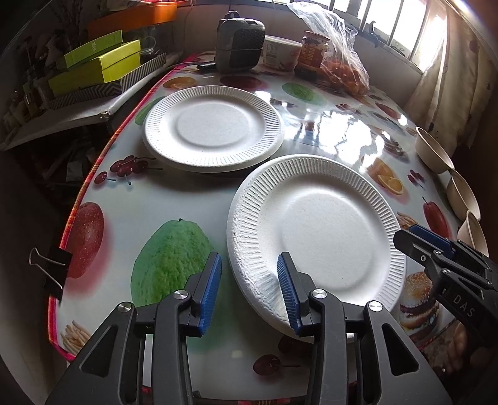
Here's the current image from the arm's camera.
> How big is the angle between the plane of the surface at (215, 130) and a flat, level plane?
approximately 4 degrees
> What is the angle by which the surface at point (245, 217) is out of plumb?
approximately 67 degrees
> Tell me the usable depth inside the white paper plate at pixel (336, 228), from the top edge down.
approximately 1.6 cm
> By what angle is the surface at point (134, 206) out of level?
approximately 0 degrees
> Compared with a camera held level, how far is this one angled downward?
approximately 56 degrees
